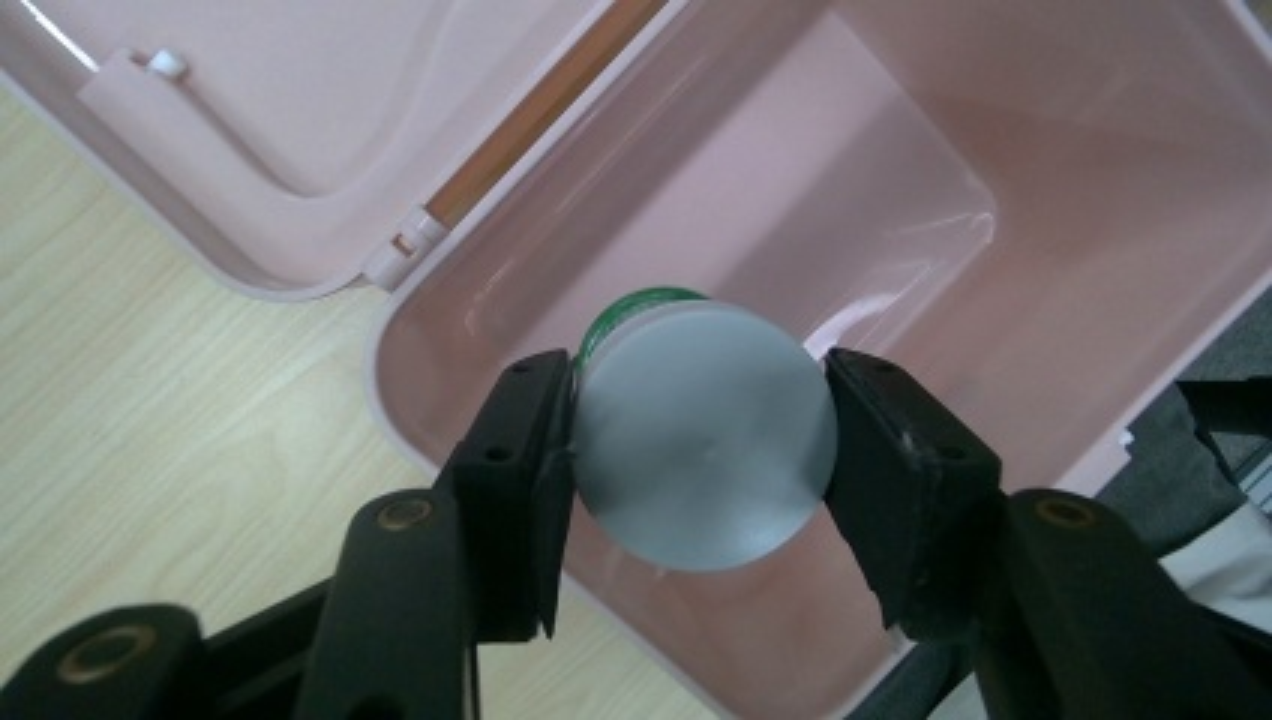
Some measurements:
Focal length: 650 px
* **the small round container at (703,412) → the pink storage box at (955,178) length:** 9.7 inches.
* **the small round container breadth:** 1.5 inches.
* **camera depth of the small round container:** 3.7 inches.
